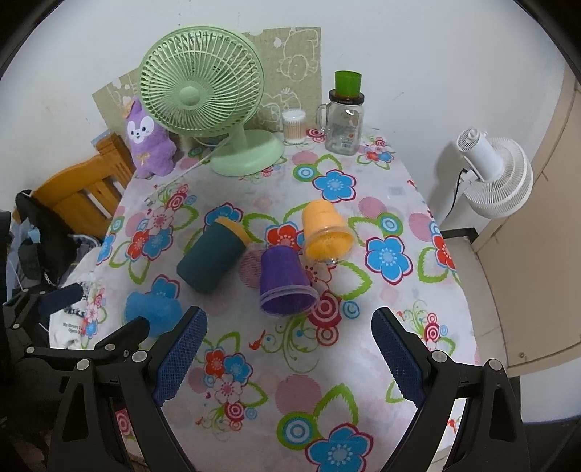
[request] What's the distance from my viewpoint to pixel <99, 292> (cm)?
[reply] Roughly 32.9 cm
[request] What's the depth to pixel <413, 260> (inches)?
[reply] Roughly 12.5 in
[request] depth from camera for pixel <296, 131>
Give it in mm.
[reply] Roughly 471 mm
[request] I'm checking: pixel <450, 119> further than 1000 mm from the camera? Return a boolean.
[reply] False
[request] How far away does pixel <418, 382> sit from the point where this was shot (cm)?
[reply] Roughly 6.1 cm
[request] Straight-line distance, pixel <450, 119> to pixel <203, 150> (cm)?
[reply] Roughly 76.0 cm
